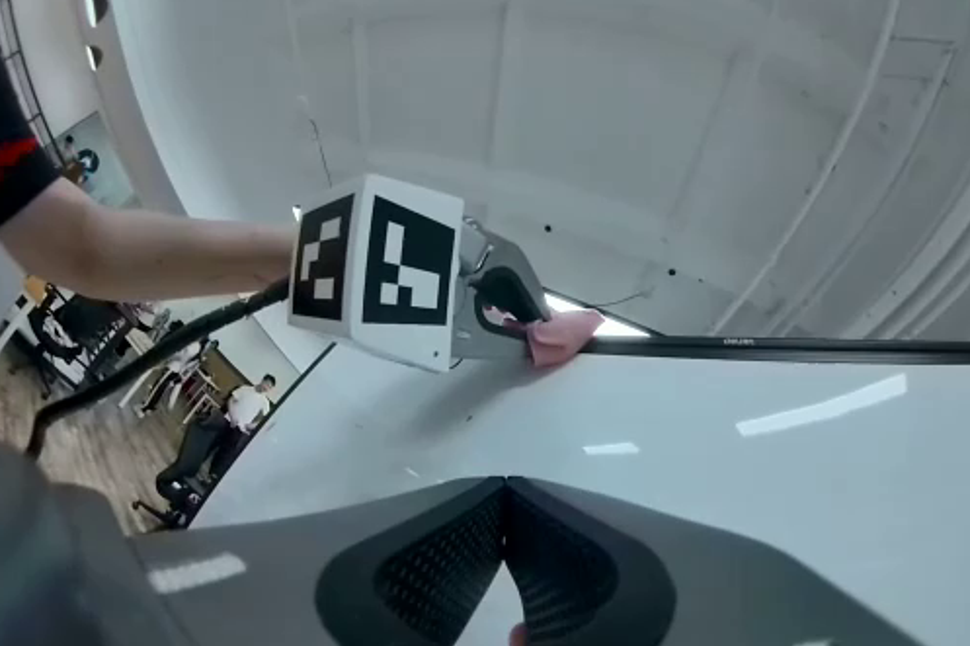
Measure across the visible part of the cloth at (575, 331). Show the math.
Actual span ≈ 7.1 cm
Opposite edges: (529, 350), (605, 320)
Span in the image = √((605 − 529)² + (350 − 320)²) = 82 px
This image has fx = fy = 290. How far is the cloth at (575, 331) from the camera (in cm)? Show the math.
Depth = focal length × actual span ÷ span in the image = 290 × 7.1 ÷ 82 = 25.1 cm
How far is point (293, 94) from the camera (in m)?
2.340
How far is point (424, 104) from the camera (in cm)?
207.5
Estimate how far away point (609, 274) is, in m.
2.454
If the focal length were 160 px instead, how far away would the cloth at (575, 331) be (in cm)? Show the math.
Depth = focal length × actual span ÷ span in the image = 160 × 7.1 ÷ 82 = 13.9 cm
